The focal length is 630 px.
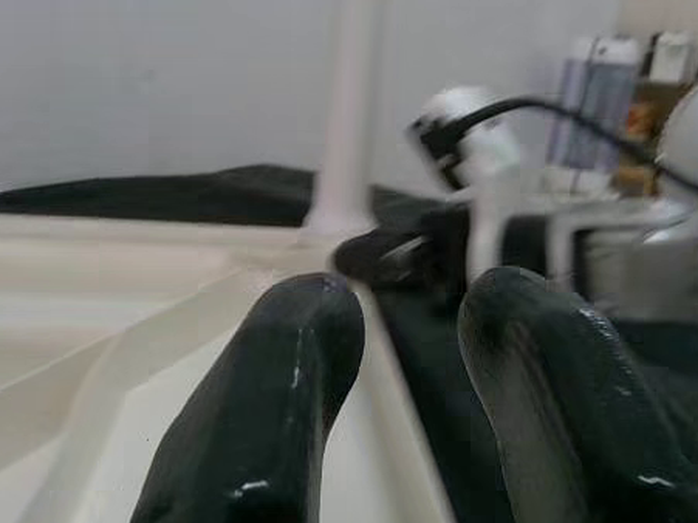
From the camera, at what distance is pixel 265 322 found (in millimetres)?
77

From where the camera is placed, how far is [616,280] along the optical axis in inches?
11.64

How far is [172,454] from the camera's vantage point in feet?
0.207

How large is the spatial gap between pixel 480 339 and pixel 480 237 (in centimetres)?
23.6

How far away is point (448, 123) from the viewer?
34.7cm

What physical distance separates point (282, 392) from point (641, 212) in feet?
0.904

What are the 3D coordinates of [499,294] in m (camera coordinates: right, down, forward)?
(0.021, 0.005, 0.088)

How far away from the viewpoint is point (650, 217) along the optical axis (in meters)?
0.292

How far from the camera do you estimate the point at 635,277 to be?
0.291 meters

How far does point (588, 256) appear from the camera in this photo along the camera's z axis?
0.984 feet

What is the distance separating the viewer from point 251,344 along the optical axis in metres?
0.071

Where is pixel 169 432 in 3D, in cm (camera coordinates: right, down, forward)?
(-1.9, 1.8, 6.7)

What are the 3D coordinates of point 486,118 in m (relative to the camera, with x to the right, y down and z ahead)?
(0.073, -0.077, 0.338)

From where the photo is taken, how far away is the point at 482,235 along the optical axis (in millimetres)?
321

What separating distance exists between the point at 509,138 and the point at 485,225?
0.053 metres
